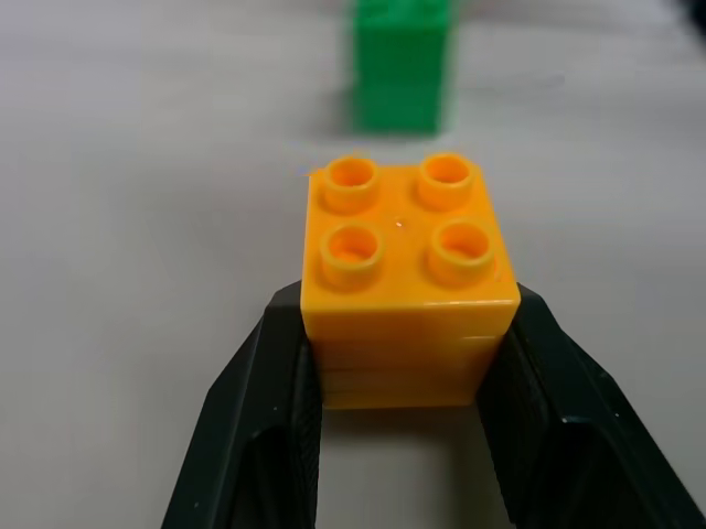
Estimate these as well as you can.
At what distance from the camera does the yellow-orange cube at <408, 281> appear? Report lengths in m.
Somewhere near 0.067 m.

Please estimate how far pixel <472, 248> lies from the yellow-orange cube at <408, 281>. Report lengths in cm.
Around 1.2 cm, point to point.

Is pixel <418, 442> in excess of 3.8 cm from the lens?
yes

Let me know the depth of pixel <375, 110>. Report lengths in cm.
Close to 14.2 cm.

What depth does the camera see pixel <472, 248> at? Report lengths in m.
Roughly 0.070 m.

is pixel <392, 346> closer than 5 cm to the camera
no

